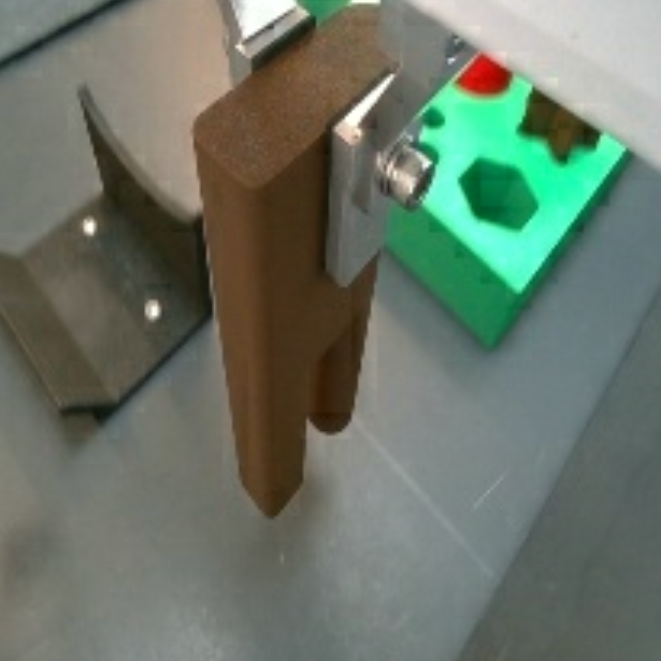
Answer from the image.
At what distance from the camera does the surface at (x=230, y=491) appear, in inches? The camera is 11.3 inches from the surface at (x=230, y=491).
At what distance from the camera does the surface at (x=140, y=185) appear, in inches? The camera is 12.0 inches from the surface at (x=140, y=185).
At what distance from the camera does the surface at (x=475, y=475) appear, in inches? The camera is 12.1 inches from the surface at (x=475, y=475).
